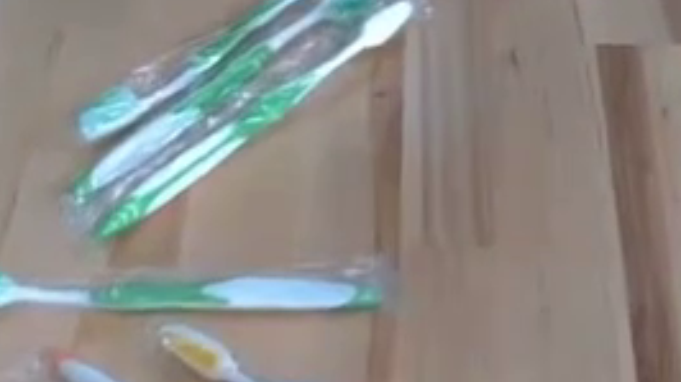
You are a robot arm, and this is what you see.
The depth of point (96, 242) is 357 millimeters.
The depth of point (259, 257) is 351 millimeters.
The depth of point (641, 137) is 384 millimeters.
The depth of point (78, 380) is 317 millimeters.
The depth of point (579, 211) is 363 millimeters.
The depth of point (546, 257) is 350 millimeters.
